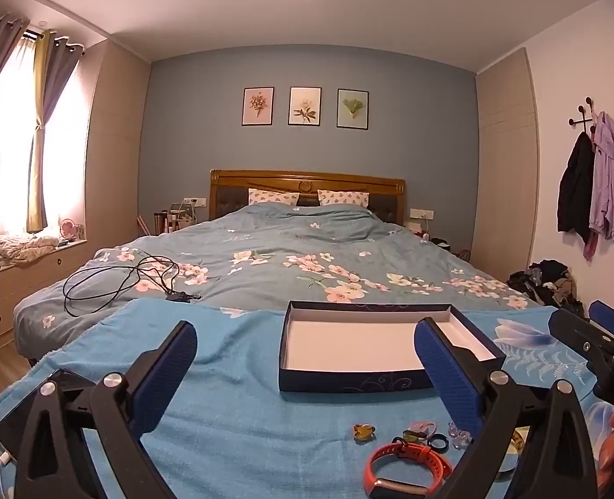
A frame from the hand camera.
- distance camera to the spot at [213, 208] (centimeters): 240
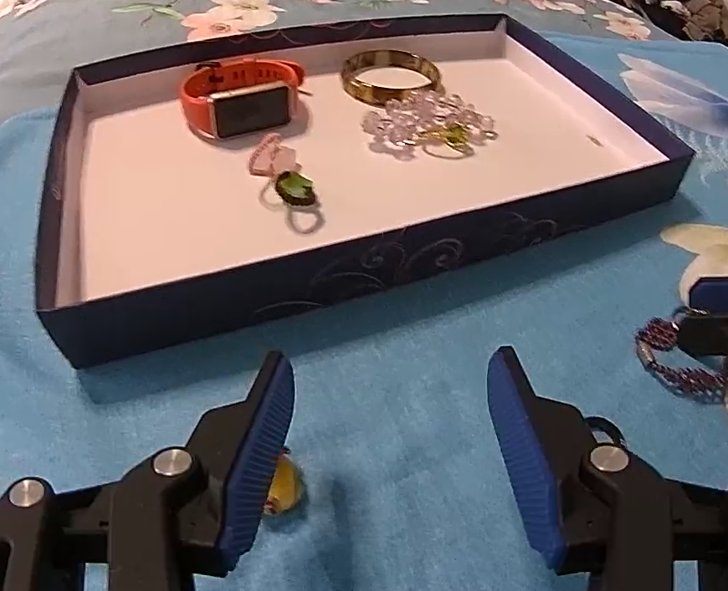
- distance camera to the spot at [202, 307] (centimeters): 16
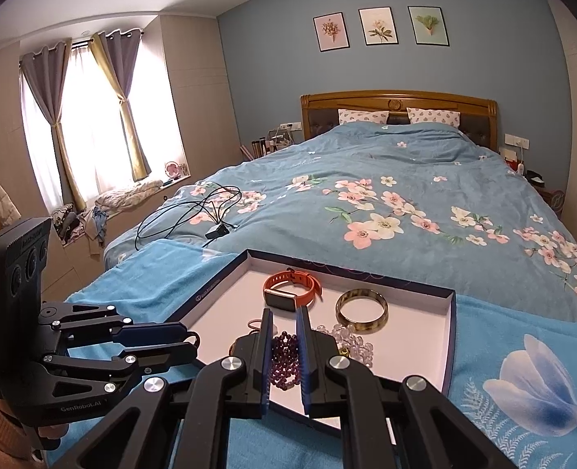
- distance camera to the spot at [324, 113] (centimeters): 211
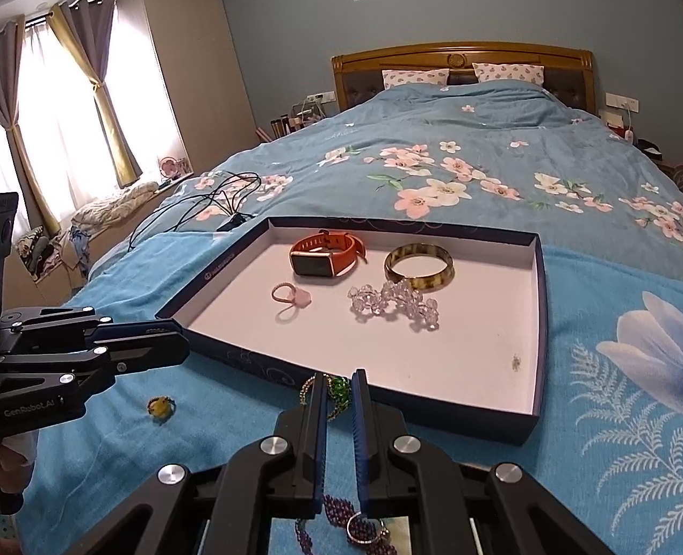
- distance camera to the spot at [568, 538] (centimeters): 4
